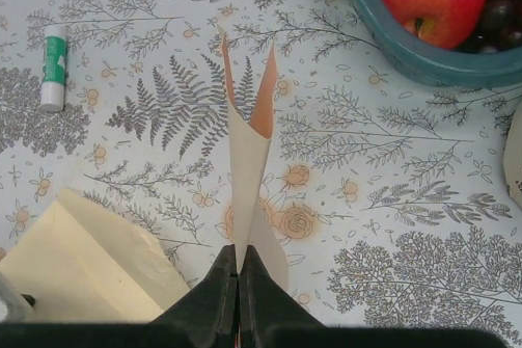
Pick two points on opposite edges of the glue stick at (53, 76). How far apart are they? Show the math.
Real size ≈ 8.6 cm
Edges: (51, 111), (56, 25)
Size in the image = √((56 − 51)² + (111 − 25)²) = 86 px
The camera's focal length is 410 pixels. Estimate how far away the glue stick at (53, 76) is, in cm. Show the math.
Distance = focal length × real size / size in the image = 410 × 8.6 / 86 = 41.0 cm
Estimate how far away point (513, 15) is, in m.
0.276
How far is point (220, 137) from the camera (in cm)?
36.0
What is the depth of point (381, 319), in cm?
31.4
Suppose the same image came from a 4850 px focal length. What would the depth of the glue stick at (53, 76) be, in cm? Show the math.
Distance = focal length × real size / size in the image = 4850 × 8.6 / 86 = 485.0 cm
